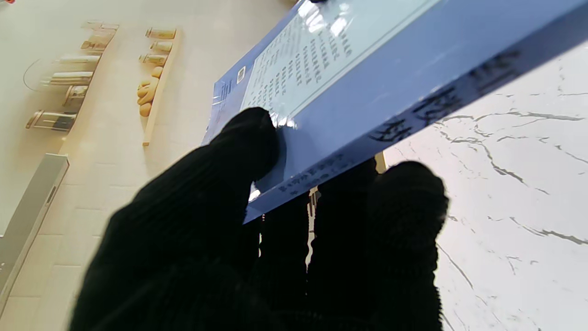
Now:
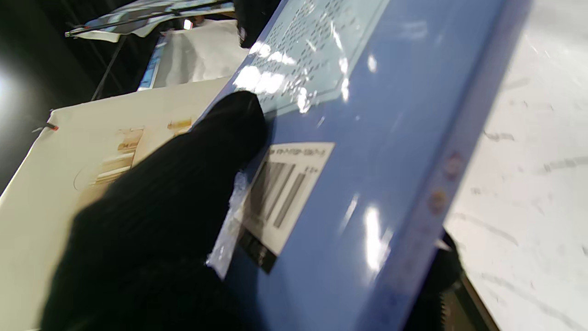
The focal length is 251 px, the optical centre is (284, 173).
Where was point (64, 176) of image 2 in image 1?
[14, 65]
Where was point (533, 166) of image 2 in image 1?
[531, 222]
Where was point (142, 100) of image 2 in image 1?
out of view
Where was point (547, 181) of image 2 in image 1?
[539, 246]
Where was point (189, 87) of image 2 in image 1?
out of view
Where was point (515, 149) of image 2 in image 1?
[519, 194]
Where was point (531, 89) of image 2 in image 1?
[576, 132]
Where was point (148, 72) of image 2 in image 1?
out of view
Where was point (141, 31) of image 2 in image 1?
out of view
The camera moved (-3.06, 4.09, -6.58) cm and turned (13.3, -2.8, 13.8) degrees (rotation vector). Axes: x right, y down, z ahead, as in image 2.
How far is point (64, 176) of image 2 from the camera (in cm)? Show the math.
Same point in image 1: (14, 65)
Lens distortion: too large to triangulate
Depth by eye ≈ 84.7 cm
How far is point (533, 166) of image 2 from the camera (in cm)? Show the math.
Same point in image 1: (531, 222)
Lens distortion: small
Without the rotation = (531, 222) rotated by (-13.3, 2.8, -13.8) degrees = (582, 220)
Disparity in y = 220 - 166 = 54 px
Pixels from centre = 220 - 173 = 47 px
Depth = (focal length * move down - pixels from centre * move ahead) / disparity = (251 * 4.09 - 47 * (-6.58)) / 54 = (1026.59 - (-309.26)) / 54 = 1335.85 / 54 = 24.7 cm
